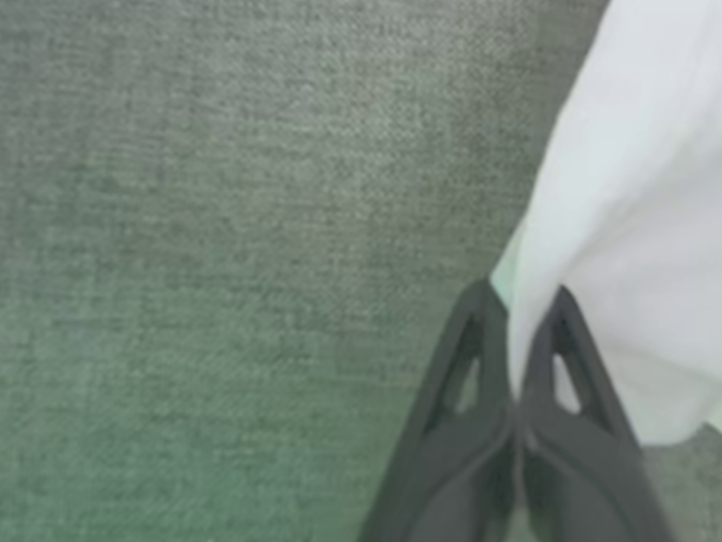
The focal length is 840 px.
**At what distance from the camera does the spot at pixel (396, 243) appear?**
Maybe 11.2 cm.

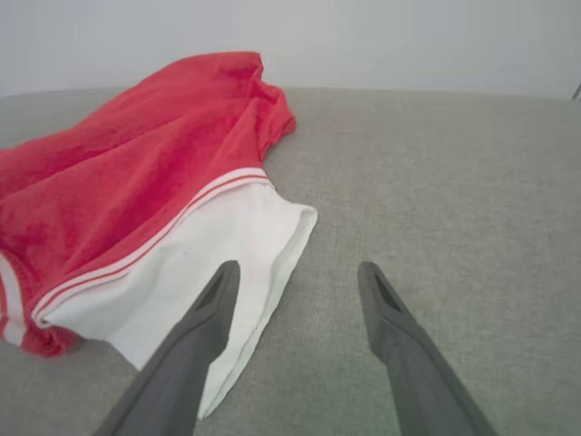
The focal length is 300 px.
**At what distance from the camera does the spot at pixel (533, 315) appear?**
Maybe 15.8 cm.

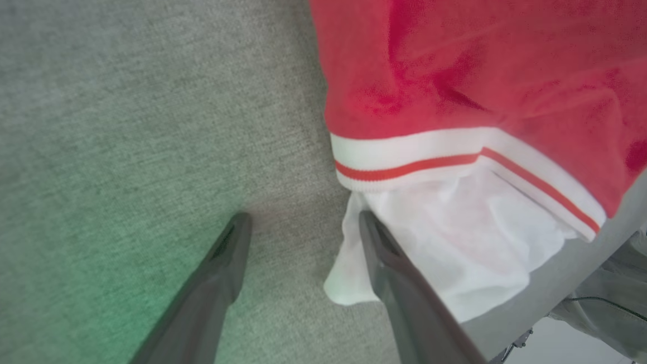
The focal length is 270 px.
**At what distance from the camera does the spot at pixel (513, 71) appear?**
Maybe 8.5 cm.

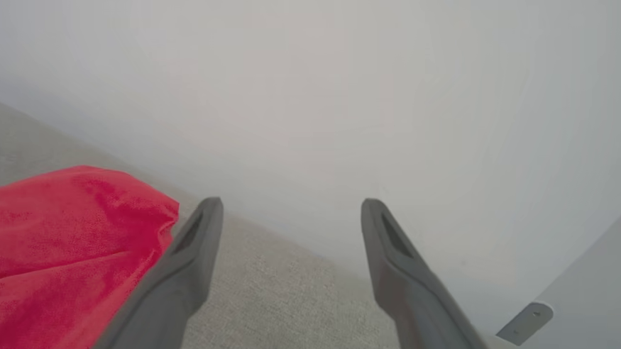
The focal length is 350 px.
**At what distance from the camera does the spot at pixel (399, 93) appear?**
Maybe 39.8 cm.

